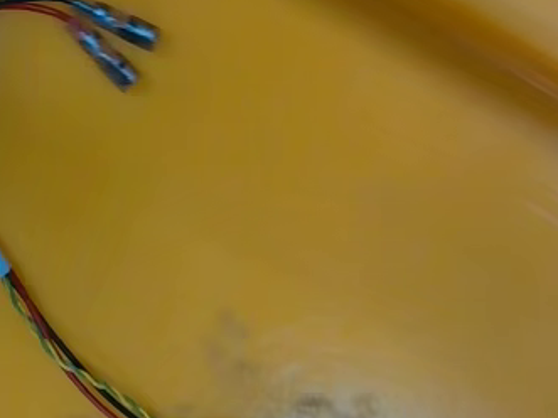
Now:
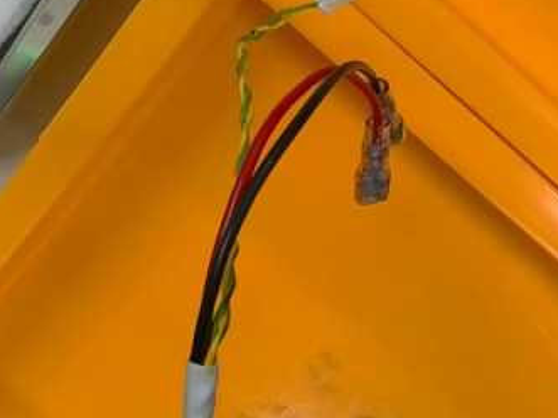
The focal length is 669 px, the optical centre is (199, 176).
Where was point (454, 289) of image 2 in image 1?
[391, 177]
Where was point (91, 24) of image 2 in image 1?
out of view
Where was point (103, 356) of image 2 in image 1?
out of view
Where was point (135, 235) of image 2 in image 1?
out of view
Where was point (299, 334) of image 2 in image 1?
[181, 296]
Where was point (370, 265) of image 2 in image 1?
[254, 167]
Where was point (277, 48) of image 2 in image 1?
out of view
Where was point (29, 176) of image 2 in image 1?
out of view
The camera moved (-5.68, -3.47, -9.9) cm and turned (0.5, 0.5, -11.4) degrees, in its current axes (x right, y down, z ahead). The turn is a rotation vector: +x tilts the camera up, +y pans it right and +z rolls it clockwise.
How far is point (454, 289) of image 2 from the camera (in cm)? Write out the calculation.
Match in image 1: (391, 177)
Lens distortion: small
Corrected for the turn = (391, 177) rotated by (-0.5, -0.5, 11.4) degrees = (380, 220)
Disparity in x = 380 - 454 = -74 px
Pixels from centre = 380 - 199 = 181 px
Depth = (focal length * move right - pixels from centre * move ahead) / disparity = (669 * (-5.68) - 181 * (-9.9)) / (-74) = (-3799.92 - (-1791.9)) / (-74) = -2008.02 / (-74) = 27.1 cm
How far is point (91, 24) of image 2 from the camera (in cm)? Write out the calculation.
Match in image 1: out of view, so can't triangulate
Depth by eye ~ 26.6 cm
